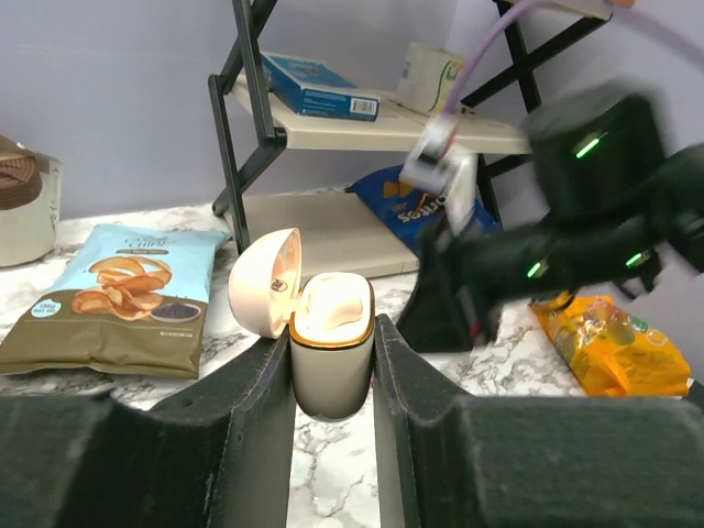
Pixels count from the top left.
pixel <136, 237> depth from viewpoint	58.4 centimeters
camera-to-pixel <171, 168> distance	70.5 centimeters
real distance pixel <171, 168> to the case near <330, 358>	69.4 centimeters
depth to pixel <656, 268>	27.6 centimeters
